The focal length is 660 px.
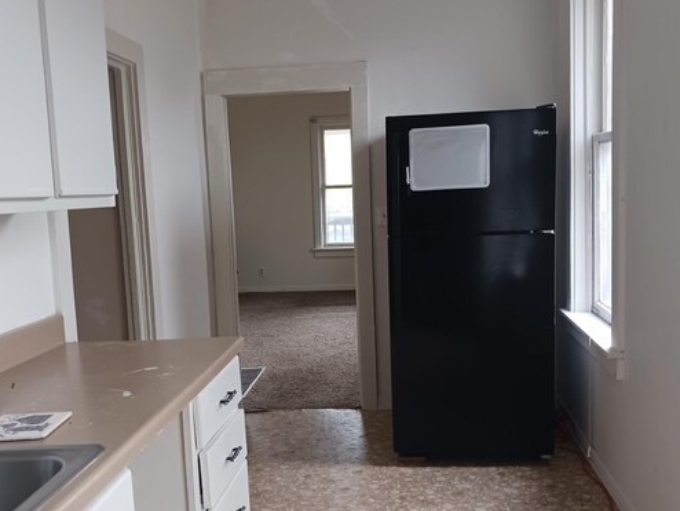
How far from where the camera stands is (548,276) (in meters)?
2.92

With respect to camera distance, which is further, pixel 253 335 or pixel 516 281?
pixel 253 335

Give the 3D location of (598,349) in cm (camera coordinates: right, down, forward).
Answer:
(102, 37, 265)

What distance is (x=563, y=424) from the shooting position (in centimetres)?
341

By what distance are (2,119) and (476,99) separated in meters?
2.67

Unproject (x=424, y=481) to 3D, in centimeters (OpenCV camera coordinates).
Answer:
(37, 98, 287)

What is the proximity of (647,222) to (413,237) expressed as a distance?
41.6 inches

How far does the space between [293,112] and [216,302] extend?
4669 mm

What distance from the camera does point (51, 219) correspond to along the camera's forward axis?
2.06m

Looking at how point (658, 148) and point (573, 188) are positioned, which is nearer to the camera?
point (658, 148)

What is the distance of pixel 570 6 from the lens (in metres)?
3.08

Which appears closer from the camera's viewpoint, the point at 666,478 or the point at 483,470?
the point at 666,478

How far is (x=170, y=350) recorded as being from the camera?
1925mm

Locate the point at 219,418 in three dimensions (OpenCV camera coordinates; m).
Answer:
(-0.33, 0.45, 1.81)

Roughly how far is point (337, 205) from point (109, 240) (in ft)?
18.0

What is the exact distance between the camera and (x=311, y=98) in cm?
792

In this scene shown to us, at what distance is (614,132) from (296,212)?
5.99m

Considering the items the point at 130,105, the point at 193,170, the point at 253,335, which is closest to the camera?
the point at 130,105

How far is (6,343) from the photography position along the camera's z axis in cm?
180

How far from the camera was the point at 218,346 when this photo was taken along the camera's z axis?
1.96m

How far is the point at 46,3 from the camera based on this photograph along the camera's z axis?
1589 millimetres

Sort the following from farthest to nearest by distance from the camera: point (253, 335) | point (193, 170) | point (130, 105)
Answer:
point (253, 335) → point (193, 170) → point (130, 105)

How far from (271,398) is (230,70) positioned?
197cm
